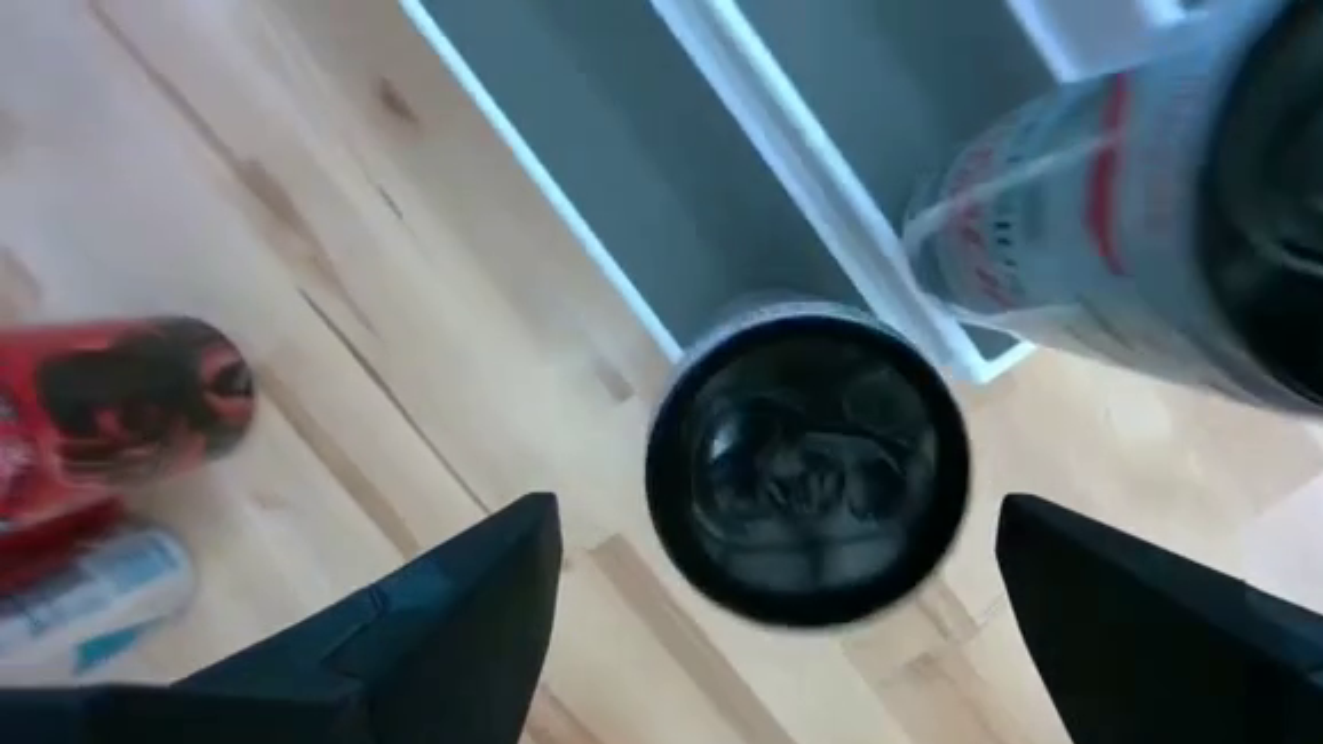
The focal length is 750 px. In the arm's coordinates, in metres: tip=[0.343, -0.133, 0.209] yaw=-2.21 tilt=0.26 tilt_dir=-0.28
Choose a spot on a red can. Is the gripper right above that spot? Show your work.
Red can: pixel (124, 390)
Going straight down, the gripper lands at: (801, 504)
Offset right in the picture ≈ -0.229 m
Offset up in the picture ≈ 0.007 m
Picture right, in the arm's axes = (cos(yaw), sin(yaw)) = (cos(-2.21), sin(-2.21)) = (-0.597, -0.803)
Picture up, in the arm's axes = (-sin(yaw), cos(yaw)) = (0.803, -0.597)
Move = offset right × picture right + offset up × picture up = -0.229 × (-0.597, -0.803) + 0.007 × (0.803, -0.597) = (0.142, 0.180) m
New position = tip + move = (0.343, -0.133) + (0.142, 0.180) = (0.485, 0.047) m
Distance to move = √(0.142² + 0.180²) = 0.229 m
Lined up (within 0.02 m)? 0.229 ≥ 0.02, so no
